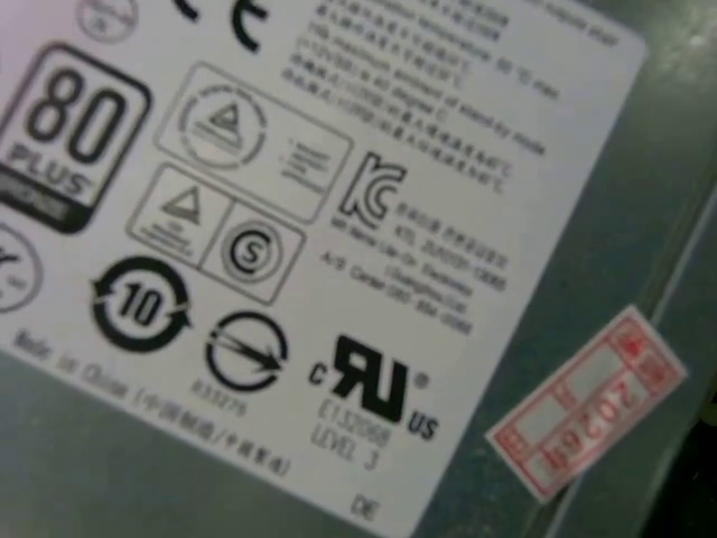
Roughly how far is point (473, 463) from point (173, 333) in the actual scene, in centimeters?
2.4
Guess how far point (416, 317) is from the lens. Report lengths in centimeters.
3.3
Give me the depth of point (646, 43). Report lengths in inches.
1.3
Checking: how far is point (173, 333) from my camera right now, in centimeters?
3.2
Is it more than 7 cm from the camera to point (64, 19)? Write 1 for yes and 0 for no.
0
